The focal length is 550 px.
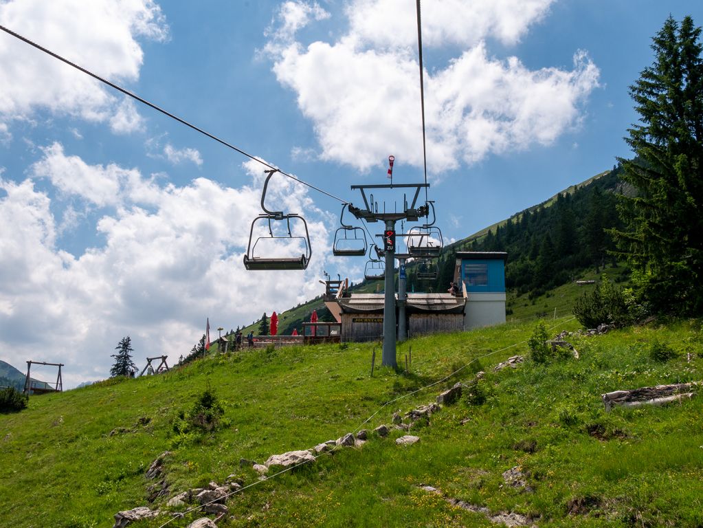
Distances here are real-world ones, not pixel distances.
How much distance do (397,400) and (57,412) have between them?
20.2 m

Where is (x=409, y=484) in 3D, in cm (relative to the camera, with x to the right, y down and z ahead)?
(136, 511, 1287)

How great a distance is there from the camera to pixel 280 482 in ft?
45.0

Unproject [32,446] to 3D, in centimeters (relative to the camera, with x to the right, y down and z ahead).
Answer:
(-1315, 752, 2286)

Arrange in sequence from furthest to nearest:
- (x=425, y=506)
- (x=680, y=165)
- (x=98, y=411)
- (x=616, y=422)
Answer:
(x=98, y=411), (x=680, y=165), (x=616, y=422), (x=425, y=506)

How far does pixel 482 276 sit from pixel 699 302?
30.2 m

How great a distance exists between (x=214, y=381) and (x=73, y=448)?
10.4 metres

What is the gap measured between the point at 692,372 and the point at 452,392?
23.3 feet

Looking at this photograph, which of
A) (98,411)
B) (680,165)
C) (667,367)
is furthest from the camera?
(98,411)

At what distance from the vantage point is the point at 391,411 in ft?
65.8

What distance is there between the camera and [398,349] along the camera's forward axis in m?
34.3

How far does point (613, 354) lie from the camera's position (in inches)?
768

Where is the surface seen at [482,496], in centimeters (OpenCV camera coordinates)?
(278, 491, 1174)

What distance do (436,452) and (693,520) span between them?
651cm

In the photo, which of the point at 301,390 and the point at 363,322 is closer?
the point at 301,390

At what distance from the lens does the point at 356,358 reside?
105 ft

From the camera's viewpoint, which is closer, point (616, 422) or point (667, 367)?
point (616, 422)

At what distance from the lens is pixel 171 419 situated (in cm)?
2191

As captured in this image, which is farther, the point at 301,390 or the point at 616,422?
the point at 301,390

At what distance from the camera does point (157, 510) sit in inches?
510

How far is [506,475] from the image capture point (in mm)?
12484

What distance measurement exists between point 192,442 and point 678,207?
20839 mm

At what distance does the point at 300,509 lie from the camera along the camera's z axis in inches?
488
